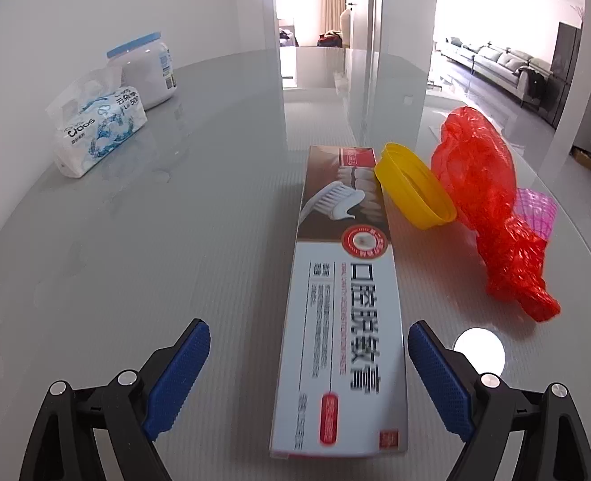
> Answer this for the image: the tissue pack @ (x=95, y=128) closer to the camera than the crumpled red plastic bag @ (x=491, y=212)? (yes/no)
no
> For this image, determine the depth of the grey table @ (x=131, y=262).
19.4 cm
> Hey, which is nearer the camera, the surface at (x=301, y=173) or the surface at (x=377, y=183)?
the surface at (x=377, y=183)
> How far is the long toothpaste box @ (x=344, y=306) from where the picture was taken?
11.9 cm
